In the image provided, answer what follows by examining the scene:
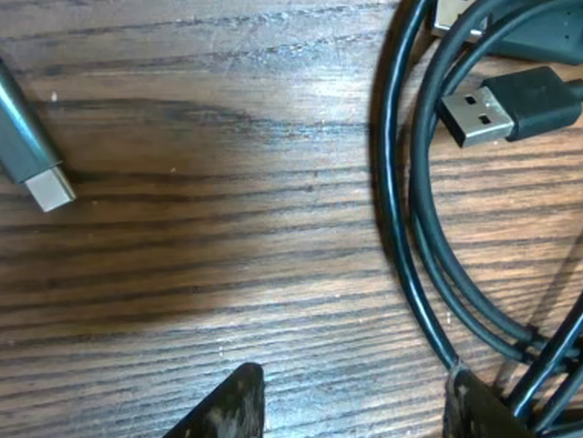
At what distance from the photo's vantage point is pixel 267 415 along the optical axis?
4.91 inches

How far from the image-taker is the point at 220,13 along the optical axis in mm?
108

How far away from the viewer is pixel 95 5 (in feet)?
0.341

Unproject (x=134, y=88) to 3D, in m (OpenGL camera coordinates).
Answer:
(-0.032, 0.027, -0.108)

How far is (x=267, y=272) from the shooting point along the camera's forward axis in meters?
0.119

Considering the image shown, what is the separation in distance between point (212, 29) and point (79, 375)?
8.0 cm

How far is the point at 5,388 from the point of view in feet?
0.374

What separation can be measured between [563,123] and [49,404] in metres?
0.134

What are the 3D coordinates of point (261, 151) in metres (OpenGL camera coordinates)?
(-0.006, 0.015, -0.114)

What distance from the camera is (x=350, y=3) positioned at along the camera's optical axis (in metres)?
0.111

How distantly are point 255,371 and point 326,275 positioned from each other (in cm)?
3.6

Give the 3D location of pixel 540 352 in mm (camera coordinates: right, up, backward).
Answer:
(72, -39, -135)

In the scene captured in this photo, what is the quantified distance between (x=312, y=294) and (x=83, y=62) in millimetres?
70

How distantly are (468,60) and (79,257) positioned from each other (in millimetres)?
97

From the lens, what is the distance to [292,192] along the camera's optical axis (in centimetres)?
11.6

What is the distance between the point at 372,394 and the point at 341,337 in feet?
0.061

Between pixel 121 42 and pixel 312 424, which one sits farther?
pixel 312 424

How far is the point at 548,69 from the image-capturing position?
0.115 meters

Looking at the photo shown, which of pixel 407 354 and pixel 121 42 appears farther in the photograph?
pixel 407 354

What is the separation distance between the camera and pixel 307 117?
0.114 meters
